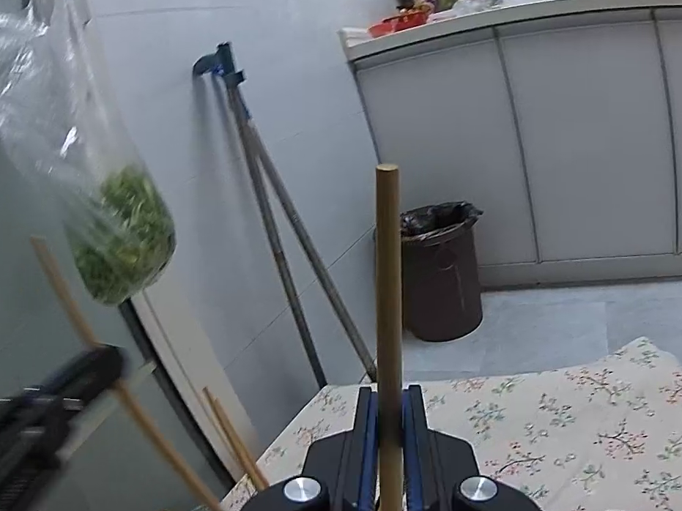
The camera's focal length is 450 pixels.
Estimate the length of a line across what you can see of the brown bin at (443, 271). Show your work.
Real size: about 37.5 cm
Edges: (440, 203), (440, 342)
Size in the image = 342 - 203 = 139 px
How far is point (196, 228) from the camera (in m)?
0.67
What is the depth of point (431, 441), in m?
0.09
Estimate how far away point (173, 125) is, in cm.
61.9
